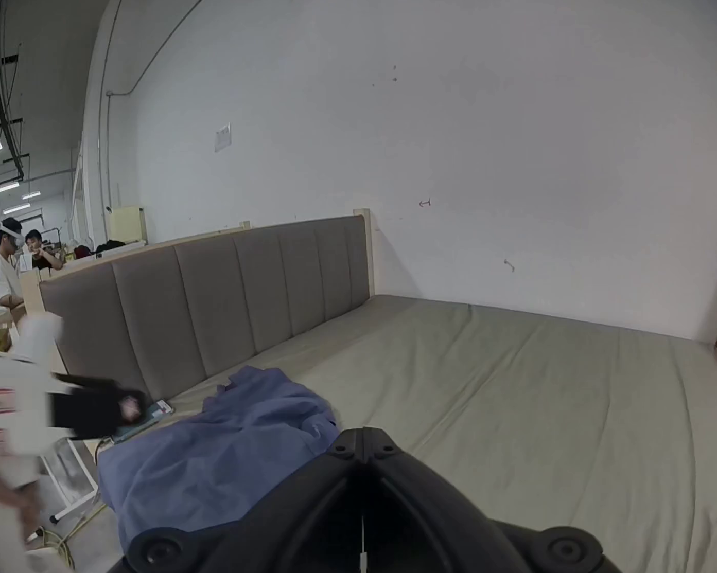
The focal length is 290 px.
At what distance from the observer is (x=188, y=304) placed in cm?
61.8

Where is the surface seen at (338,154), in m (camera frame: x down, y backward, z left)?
(-0.608, -1.262, 0.092)

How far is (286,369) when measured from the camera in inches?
27.45

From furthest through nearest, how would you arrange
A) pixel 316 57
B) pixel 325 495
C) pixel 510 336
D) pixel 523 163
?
1. pixel 316 57
2. pixel 523 163
3. pixel 510 336
4. pixel 325 495

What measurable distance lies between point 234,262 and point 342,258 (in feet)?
1.472

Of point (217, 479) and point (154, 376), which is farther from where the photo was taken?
point (154, 376)

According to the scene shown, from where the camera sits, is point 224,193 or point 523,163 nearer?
point 523,163

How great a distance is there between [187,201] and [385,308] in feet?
6.893

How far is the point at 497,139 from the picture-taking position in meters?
0.875

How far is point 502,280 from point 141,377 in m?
1.147

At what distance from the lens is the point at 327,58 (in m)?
1.149

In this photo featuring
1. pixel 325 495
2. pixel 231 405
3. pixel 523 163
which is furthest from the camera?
pixel 523 163

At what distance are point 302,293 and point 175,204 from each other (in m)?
2.274

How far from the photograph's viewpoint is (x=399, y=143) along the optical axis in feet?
3.571

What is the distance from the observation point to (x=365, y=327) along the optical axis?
0.929 metres

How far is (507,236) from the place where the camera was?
94.7 cm

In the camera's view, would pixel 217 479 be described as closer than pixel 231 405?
Yes

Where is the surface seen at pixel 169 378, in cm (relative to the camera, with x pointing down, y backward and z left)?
(20.9, -57.6, 45.1)

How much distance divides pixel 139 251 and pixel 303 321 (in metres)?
0.552

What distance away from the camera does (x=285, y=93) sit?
1.335 metres

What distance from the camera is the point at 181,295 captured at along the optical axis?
60.2 centimetres

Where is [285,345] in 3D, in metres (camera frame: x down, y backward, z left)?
(0.173, -0.839, 0.216)

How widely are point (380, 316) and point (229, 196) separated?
1.421m
